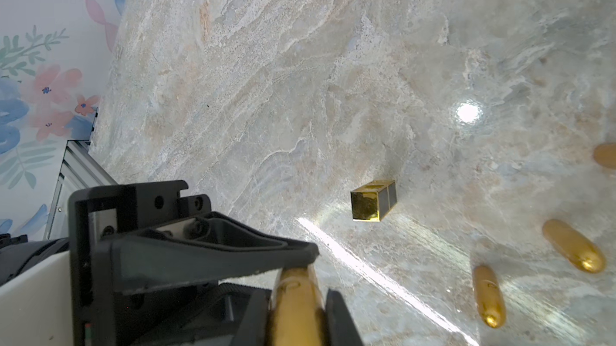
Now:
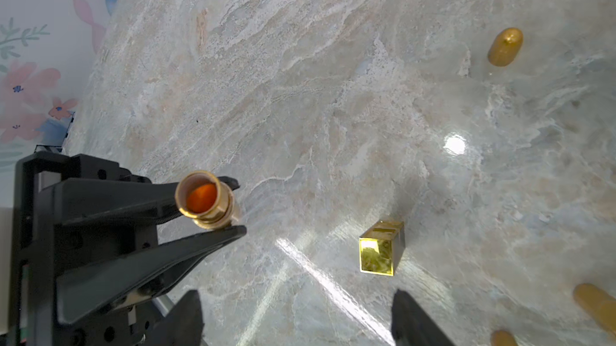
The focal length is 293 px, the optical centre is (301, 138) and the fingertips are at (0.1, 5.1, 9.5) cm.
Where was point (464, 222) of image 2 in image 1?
[447, 175]
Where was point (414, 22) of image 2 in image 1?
out of view
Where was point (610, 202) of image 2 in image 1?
[574, 146]
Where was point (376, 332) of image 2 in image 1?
[375, 277]
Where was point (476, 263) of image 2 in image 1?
[458, 210]
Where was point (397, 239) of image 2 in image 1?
[385, 193]
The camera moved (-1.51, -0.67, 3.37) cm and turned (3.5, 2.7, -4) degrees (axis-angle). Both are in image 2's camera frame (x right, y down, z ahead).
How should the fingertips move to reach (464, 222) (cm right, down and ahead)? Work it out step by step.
Match in image 1: (447, 175)
Lens distortion: small
With the camera's turn undone = (447, 175) rotated by (-3.5, -2.7, 4) degrees = (428, 202)
Parallax in x = 428 - 464 = -36 px
Pixels from centre = 428 - 301 = 127 px
Depth = (focal length * move right - pixels from centre * move ahead) / parallax = (293 * (-1.51) - 127 * 3.37) / (-36) = (-442.43 - 427.99) / (-36) = -870.42 / (-36) = 24.2 cm
Right of the camera ~ 13.6 cm
Down from the camera ~ 6.5 cm
From the fingertips = (right, down, depth) - fingertips = (13.6, 6.5, 24.2) - (0.1, 5.1, 9.5) = (13.5, 1.4, 14.7) cm
Would closing now pinch that exact spot? no
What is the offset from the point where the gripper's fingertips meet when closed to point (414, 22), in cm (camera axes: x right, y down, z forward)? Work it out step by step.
Match in image 1: out of view, so can't triangulate
Depth ~ 27.7 cm
Right of the camera ~ 10.8 cm
Down from the camera ~ -10.3 cm
From the fingertips = (right, down, depth) - fingertips = (10.8, -10.3, 27.7) - (0.1, 5.1, 9.5) = (10.7, -15.4, 18.2) cm
Would closing now pinch that exact spot? no
